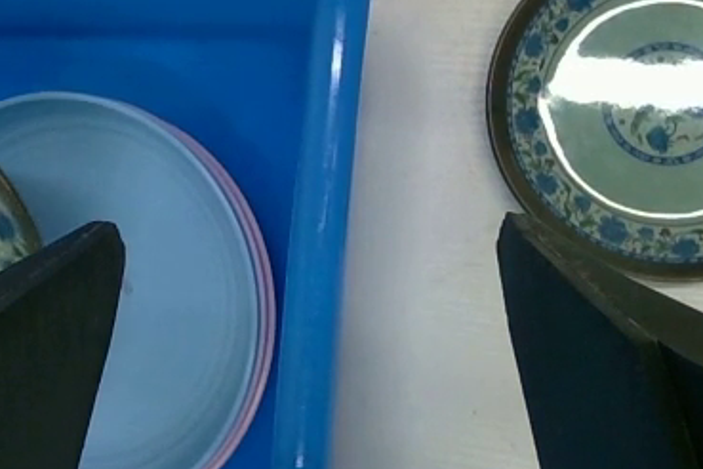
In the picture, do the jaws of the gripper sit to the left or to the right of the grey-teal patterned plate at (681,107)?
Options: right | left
left

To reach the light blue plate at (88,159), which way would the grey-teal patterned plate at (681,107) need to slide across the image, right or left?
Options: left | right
left

